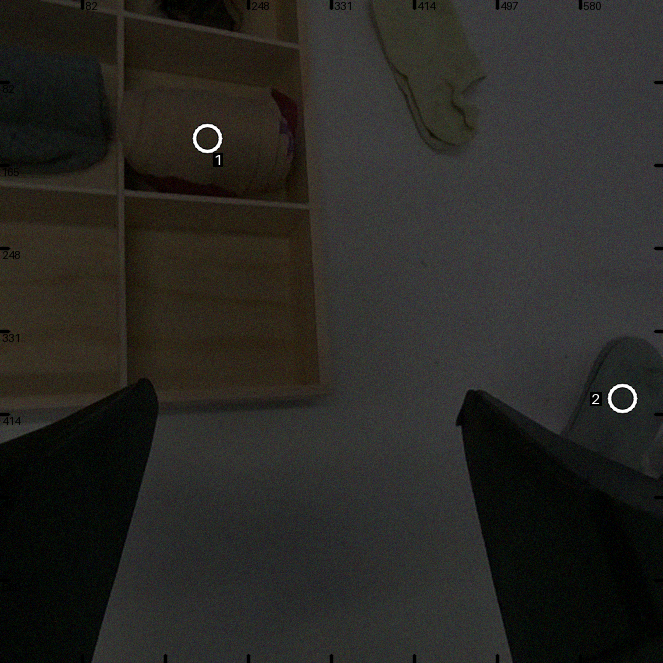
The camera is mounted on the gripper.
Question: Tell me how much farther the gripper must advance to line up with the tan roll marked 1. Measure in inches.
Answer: 7.7

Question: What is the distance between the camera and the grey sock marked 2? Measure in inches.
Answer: 17.7

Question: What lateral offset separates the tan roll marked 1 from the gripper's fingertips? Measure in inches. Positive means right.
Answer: -2.6

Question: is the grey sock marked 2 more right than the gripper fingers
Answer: Yes

